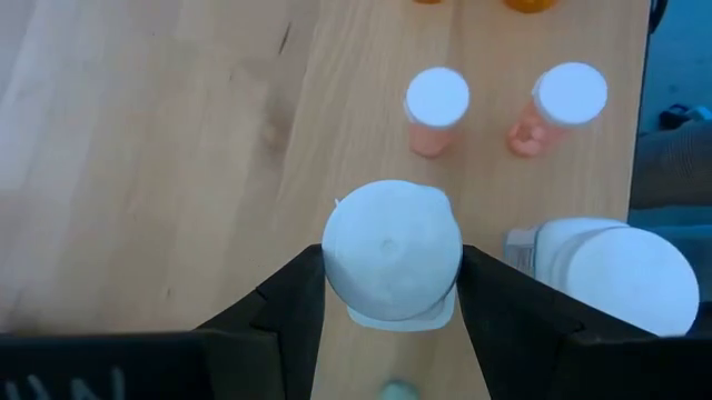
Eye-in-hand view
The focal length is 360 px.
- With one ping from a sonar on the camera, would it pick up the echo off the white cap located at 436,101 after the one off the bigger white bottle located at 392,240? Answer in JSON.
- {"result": "yes"}
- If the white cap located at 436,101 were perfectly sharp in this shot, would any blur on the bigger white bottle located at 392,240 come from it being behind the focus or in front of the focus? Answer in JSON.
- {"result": "in front of the focus"}
